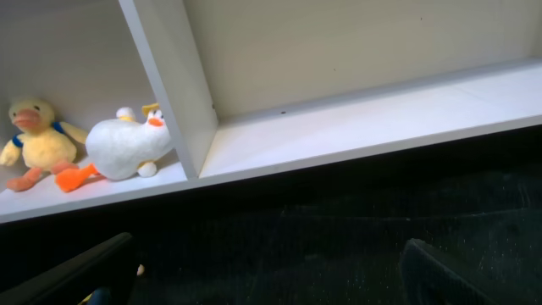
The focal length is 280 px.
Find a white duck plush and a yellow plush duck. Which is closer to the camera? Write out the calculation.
White duck plush: pixel (127, 144), depth: about 33.3 cm
Yellow plush duck: pixel (47, 148), depth: about 40.4 cm
Depths: 33.3 < 40.4
Closer: white duck plush
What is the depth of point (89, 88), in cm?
43.9
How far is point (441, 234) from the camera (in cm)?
29.2
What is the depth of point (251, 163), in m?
0.32
